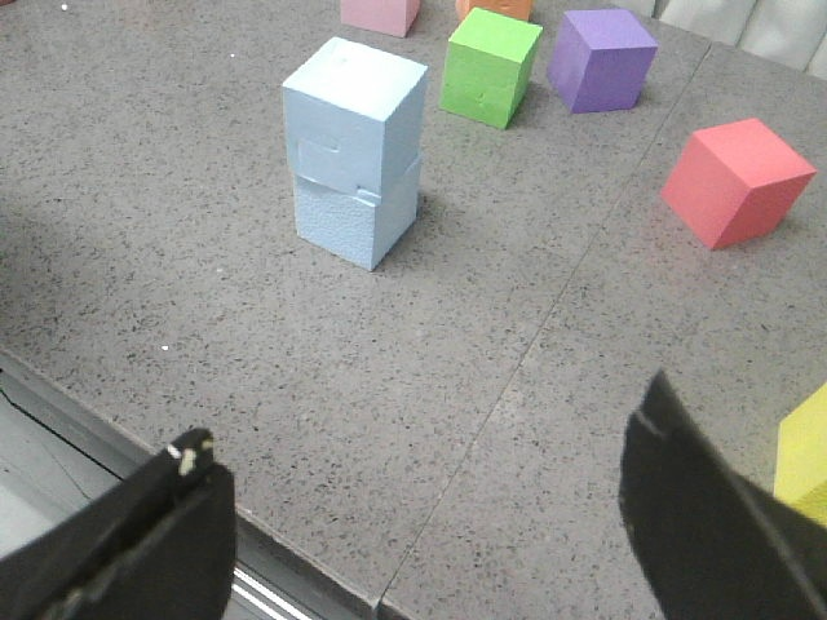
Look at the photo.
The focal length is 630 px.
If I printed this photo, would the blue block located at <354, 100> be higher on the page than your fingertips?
Yep
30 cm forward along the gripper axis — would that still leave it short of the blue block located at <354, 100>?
Nope
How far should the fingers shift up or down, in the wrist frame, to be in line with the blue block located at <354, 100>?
4.9 cm up
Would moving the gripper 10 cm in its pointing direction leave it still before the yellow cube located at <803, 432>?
Yep
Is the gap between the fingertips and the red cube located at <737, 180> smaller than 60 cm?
Yep
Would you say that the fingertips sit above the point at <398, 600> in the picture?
Yep
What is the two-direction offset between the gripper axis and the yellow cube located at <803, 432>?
20.5 cm right, 11.7 cm down
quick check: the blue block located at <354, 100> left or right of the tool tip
Left
